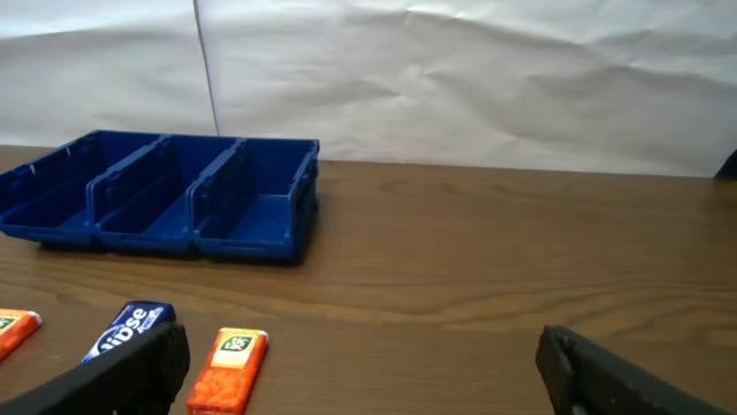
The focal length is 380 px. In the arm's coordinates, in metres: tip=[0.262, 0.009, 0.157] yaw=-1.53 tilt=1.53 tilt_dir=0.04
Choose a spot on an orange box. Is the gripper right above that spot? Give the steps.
Orange box: pixel (230, 363)
Going straight down, the gripper lands: below the picture
Gap right in the picture ≈ -0.094 m
Gap up in the picture ≈ 0.101 m
Picture right, in the arm's axes = (cos(yaw), sin(yaw)) = (cos(-1.53), sin(-1.53)) = (0.041, -0.999)
Picture up, in the arm's axes = (-sin(yaw), cos(yaw)) = (0.999, 0.041)
Move = gap right × picture right + gap up × picture up = -0.094 × (0.041, -0.999) + 0.101 × (0.999, 0.041) = (0.097, 0.098) m
Target = tip + move = (0.262, 0.009) + (0.097, 0.098) = (0.359, 0.107) m
Distance to move = √(0.097² + 0.098²) = 0.138 m
Lined up (within 0.02 m)? 0.138 ≥ 0.02, so no
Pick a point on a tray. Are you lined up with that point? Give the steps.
Tray: pixel (259, 225)
Going straight down, the gripper lands: below the picture
Gap right in the picture ≈ -0.128 m
Gap up in the picture ≈ 0.302 m
Picture right, in the arm's axes = (cos(yaw), sin(yaw)) = (cos(-1.53), sin(-1.53)) = (0.041, -0.999)
Picture up, in the arm's axes = (-sin(yaw), cos(yaw)) = (0.999, 0.041)
Move = gap right × picture right + gap up × picture up = -0.128 × (0.041, -0.999) + 0.302 × (0.999, 0.041) = (0.296, 0.140) m
Target = tip + move = (0.262, 0.009) + (0.296, 0.140) = (0.558, 0.149) m
Distance to move = √(0.296² + 0.140²) = 0.327 m
Lined up (within 0.02 m)? 0.327 ≥ 0.02, so no
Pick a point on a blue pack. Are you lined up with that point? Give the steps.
Blue pack: pixel (121, 329)
Going straight down, the gripper lands: below the picture
Gap right in the picture ≈ -0.179 m
Gap up in the picture ≈ 0.119 m
Picture right, in the arm's axes = (cos(yaw), sin(yaw)) = (cos(-1.53), sin(-1.53)) = (0.041, -0.999)
Picture up, in the arm's axes = (-sin(yaw), cos(yaw)) = (0.999, 0.041)
Move = gap right × picture right + gap up × picture up = -0.179 × (0.041, -0.999) + 0.119 × (0.999, 0.041) = (0.112, 0.184) m
Target = tip + move = (0.262, 0.009) + (0.112, 0.184) = (0.374, 0.193) m
Distance to move = √(0.112² + 0.184²) = 0.215 m
Lined up (within 0.02 m)? 0.215 ≥ 0.02, so no
